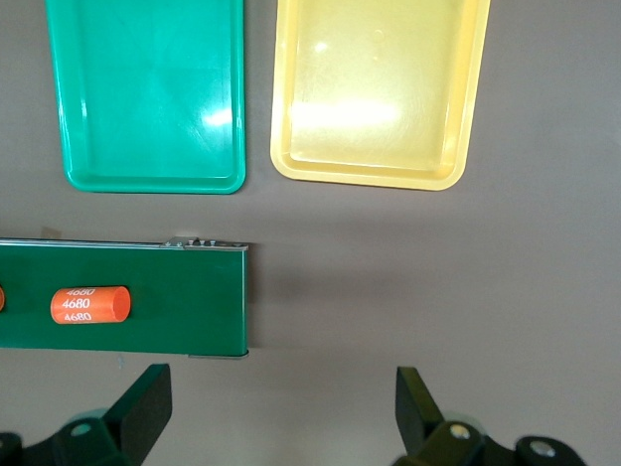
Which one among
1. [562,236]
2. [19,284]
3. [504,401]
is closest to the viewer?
[19,284]

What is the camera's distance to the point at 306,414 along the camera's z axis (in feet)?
2.036

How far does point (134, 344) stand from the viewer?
528mm

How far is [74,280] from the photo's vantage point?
51.4cm

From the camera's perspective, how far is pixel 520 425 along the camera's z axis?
0.618 meters

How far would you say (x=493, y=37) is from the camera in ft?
1.671

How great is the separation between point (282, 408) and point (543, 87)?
2.013 ft

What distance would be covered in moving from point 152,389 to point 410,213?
47.6cm

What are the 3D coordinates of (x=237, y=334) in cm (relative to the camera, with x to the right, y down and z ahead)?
(-10.0, 14.0, 52.8)

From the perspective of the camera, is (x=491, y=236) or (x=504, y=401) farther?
(x=504, y=401)

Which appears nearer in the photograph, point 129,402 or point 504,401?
point 129,402

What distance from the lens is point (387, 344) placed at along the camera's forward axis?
1.950 feet

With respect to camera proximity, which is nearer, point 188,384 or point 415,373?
point 415,373

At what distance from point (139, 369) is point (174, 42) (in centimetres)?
49.3

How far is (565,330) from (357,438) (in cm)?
37.2

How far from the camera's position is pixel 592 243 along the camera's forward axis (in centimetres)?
55.9

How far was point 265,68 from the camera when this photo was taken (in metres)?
0.522

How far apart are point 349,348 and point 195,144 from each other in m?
0.381

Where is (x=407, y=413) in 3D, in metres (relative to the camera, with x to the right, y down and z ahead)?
(0.033, 0.061, 0.128)

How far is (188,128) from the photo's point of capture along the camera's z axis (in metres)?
0.540

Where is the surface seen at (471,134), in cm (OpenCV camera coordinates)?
(22.4, -13.7, 53.4)

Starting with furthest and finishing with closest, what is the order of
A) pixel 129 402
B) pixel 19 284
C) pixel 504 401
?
pixel 504 401 > pixel 19 284 > pixel 129 402

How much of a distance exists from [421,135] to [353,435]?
0.486m
